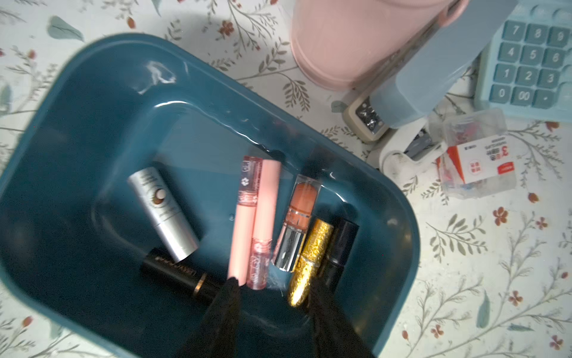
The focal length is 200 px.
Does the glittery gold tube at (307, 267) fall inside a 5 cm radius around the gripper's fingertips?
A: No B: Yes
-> A
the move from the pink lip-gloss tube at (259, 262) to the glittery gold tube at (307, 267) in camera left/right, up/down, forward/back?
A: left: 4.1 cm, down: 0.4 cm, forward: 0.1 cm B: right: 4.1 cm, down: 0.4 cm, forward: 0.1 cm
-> B
